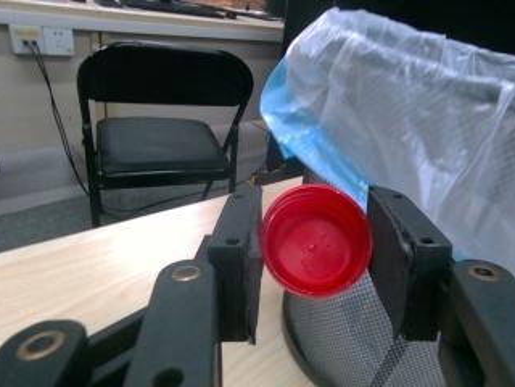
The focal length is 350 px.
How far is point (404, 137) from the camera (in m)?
0.154
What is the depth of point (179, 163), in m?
1.034
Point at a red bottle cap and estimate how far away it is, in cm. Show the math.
Pixel: (316, 224)
Edges: (317, 184), (317, 297)
Span in the image = 297 - 184 = 113 px
Actual span ≈ 3.1 cm
Distance = focal length * actual span / span in the image = 350 * 3.1 / 113 = 9.6 cm
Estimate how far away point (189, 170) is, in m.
1.039
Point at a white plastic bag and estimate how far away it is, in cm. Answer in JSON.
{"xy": [470, 126], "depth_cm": 14.0}
